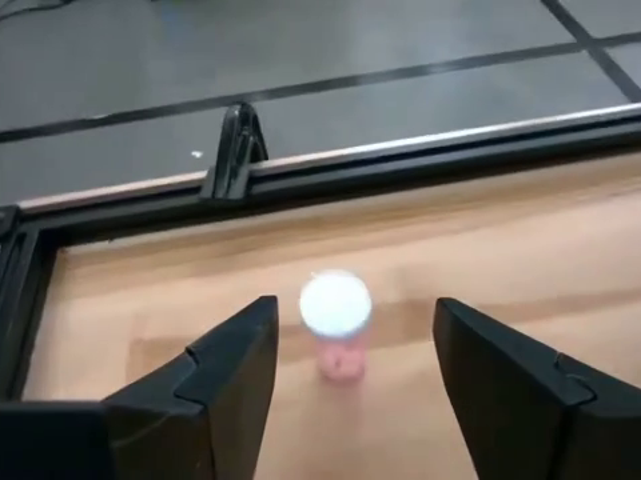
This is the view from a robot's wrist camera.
**how should the end effector move to reach the black metal frame rail near column 430, row 144, relative to itself
I need it in centimeters. Roughly is fine. Spell it out.**
Five centimetres to the right, then two centimetres up, then seventeen centimetres forward

**I want to touch the white cap near column 335, row 320. How should I move, in my own frame? I need it in centimeters. Roughly is fine. Spell it out.**
One centimetre to the left, then two centimetres down, then three centimetres forward

